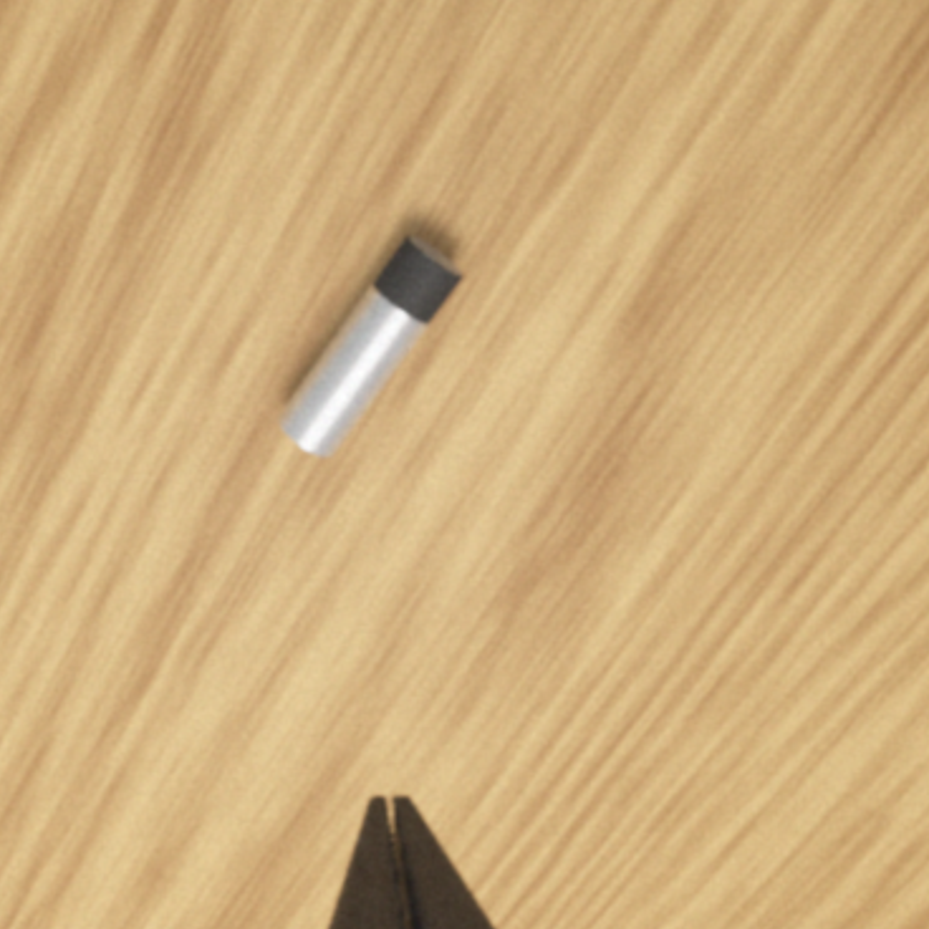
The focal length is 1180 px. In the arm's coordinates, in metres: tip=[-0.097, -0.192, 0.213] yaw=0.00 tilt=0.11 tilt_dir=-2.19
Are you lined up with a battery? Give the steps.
Battery: at (369, 347)
Going straight down, the gripper lands at: (376, 346)
Error right in the picture ≈ -0.002 m
Error up in the picture ≈ 0.000 m
Picture right, in the arm's axes = (cos(yaw), sin(yaw)) = (cos(0.00), sin(0.00)) = (1.000, 0.000)
Picture up, in the arm's axes = (-sin(yaw), cos(yaw)) = (0.000, 1.000)
Move = error right × picture right + error up × picture up = -0.002 × (1.000, 0.000) + 0.000 × (0.000, 1.000) = (-0.002, 0.000) m
Target = tip + move = (-0.097, -0.192) + (-0.002, 0.000) = (-0.099, -0.192) m
Distance to move = √((-0.002)² + 0.000²) = 0.002 m
Lined up (within 0.02 m)? 0.002 < 0.02, so yes
